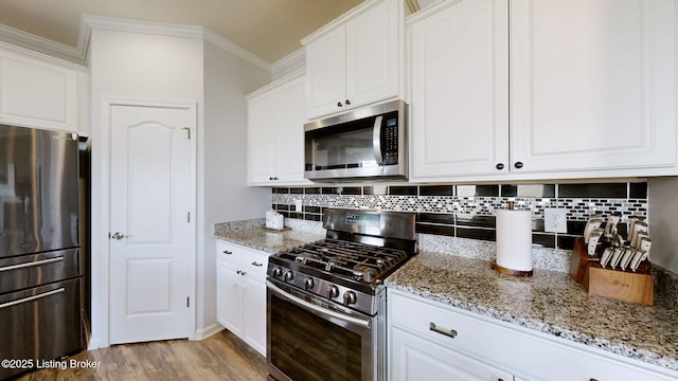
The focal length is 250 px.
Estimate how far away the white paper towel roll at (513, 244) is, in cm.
121.7
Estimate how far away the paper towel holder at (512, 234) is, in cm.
124.0
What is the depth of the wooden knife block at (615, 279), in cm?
95.7
